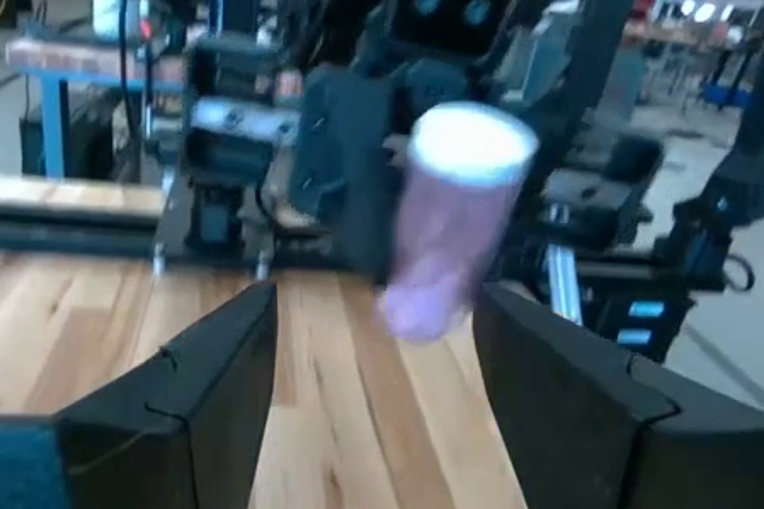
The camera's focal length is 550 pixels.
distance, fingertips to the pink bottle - 49mm
